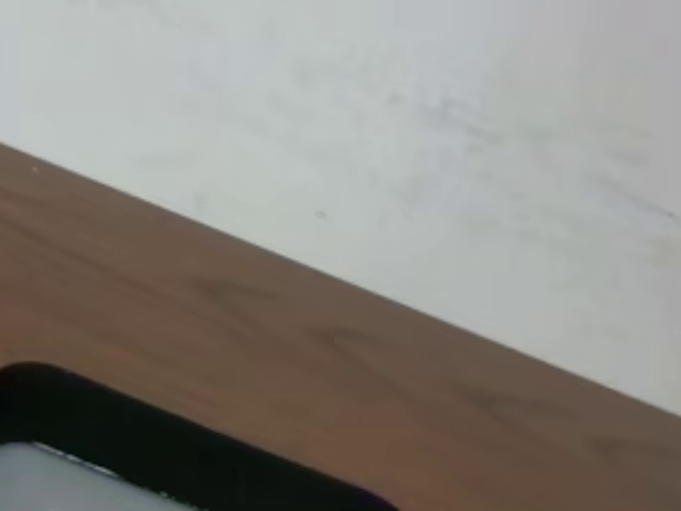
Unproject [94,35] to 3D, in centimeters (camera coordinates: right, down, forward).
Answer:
(-17.2, -15.4, 54.9)

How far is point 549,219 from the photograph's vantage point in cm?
60.5

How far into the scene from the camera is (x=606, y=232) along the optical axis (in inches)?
23.97

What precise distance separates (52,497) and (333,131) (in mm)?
347

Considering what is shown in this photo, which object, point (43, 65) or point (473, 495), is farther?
point (43, 65)

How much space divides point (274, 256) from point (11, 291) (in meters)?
0.231

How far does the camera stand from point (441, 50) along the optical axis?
557 mm

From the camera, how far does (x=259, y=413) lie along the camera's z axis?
0.428 meters

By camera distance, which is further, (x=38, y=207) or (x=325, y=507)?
(x=38, y=207)

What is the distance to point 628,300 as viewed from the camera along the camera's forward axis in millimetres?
630

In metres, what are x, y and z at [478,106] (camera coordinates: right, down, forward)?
(0.088, -0.098, 0.572)

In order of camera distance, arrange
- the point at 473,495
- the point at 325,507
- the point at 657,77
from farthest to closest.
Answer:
the point at 657,77
the point at 473,495
the point at 325,507

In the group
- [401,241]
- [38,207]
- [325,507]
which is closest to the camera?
[325,507]

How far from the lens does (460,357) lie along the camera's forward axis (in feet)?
1.963

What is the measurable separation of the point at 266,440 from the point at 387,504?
0.098 meters

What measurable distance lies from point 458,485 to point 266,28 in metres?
0.317

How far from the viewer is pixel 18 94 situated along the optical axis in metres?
0.566

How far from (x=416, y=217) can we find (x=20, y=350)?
31.6 centimetres

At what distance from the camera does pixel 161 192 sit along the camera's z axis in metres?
0.597

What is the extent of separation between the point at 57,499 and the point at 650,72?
0.455 m

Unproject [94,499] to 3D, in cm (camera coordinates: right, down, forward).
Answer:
(-10.2, 10.2, 31.4)

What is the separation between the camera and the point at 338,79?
1.849 feet

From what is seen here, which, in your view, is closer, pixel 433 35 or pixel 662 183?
pixel 433 35
